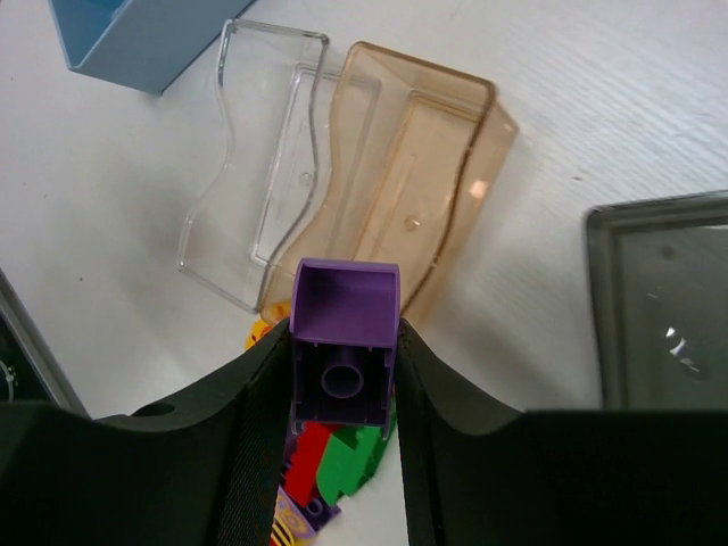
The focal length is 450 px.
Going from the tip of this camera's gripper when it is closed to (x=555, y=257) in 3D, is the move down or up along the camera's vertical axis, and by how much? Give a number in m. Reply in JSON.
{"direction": "up", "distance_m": 0.029}

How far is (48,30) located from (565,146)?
551 millimetres

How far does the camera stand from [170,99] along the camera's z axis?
388mm

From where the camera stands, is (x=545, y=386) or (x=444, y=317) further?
(x=444, y=317)

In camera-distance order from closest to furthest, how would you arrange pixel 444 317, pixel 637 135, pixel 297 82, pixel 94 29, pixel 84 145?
pixel 637 135
pixel 444 317
pixel 297 82
pixel 94 29
pixel 84 145

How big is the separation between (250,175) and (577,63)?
0.768ft

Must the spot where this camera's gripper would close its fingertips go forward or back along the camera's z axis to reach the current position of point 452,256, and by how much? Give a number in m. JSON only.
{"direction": "forward", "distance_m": 0.121}

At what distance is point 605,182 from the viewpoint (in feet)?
0.74

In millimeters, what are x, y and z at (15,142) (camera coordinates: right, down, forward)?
(-427, -168, 540)

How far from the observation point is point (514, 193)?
9.80 inches

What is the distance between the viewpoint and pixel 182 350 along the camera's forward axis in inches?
15.98

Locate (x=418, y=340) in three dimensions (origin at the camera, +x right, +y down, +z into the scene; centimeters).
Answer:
(1.5, 1.7, 12.4)

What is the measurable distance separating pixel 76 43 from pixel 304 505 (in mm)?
383

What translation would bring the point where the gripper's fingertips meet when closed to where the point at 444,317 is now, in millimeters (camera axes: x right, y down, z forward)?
(56, 7, 127)

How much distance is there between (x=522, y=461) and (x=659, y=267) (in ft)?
0.73

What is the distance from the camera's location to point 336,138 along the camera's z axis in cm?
24.1

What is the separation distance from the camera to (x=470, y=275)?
0.872 ft

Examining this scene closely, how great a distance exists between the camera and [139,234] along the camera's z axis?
426 mm

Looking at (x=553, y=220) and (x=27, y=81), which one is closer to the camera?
(x=553, y=220)

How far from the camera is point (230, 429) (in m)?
0.07

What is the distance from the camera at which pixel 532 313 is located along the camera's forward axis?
24.9cm

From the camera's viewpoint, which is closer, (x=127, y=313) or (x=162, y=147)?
(x=162, y=147)

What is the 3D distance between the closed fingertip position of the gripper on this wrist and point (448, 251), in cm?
13.9

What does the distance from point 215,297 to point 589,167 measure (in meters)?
0.29

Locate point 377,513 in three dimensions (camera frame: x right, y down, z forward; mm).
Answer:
(9, 165, 312)

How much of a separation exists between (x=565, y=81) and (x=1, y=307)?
692 millimetres

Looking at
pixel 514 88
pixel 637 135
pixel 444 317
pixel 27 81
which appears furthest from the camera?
pixel 27 81
